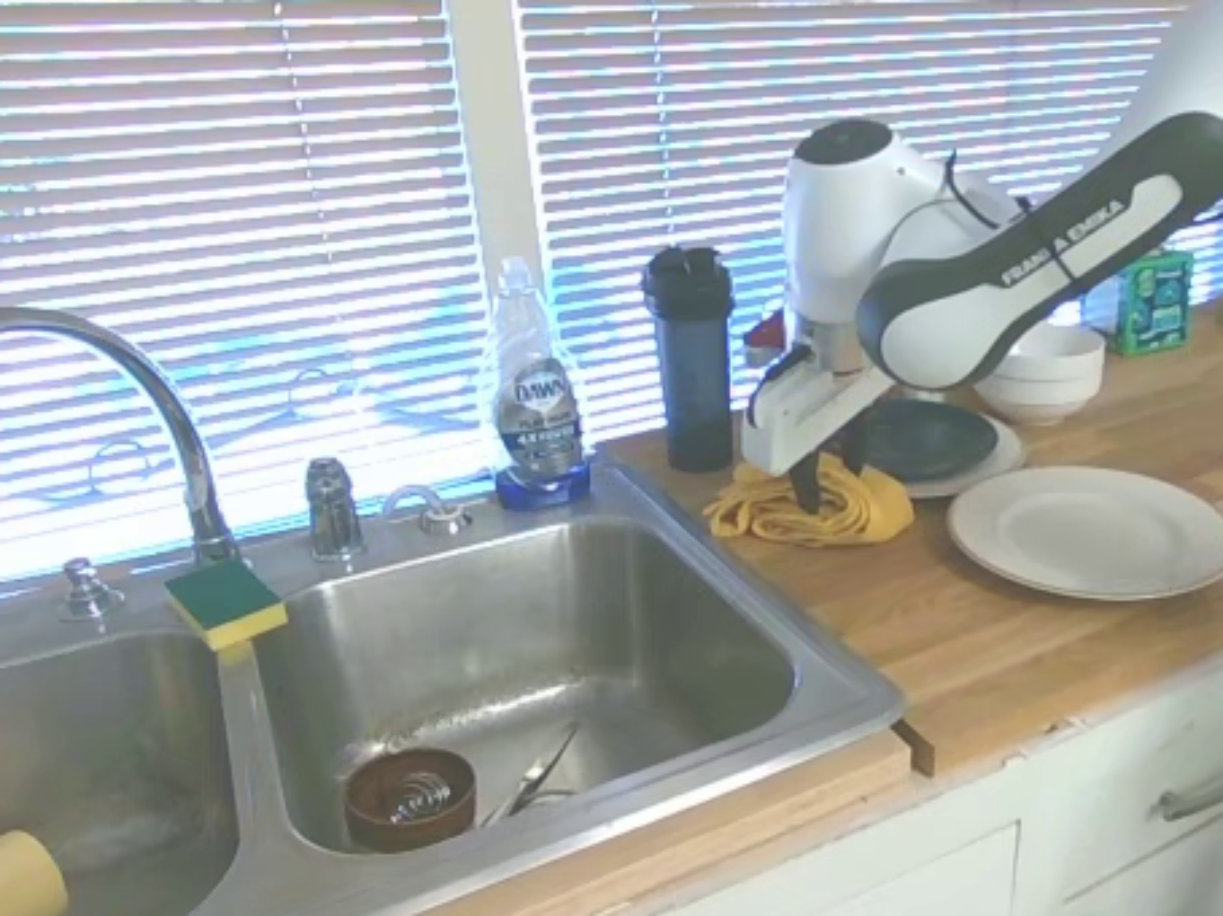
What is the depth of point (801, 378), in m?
0.839
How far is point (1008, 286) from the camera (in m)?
0.662
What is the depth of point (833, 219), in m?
0.746
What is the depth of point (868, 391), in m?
0.919
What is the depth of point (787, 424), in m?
0.842
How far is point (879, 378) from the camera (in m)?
0.922
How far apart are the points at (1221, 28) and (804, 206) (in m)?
0.281
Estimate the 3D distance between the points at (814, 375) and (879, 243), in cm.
12.3
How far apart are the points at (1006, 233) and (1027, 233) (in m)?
0.019
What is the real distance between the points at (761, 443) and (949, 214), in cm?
23.2
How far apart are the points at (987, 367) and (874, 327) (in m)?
0.079
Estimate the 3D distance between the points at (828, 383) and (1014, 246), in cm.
24.2
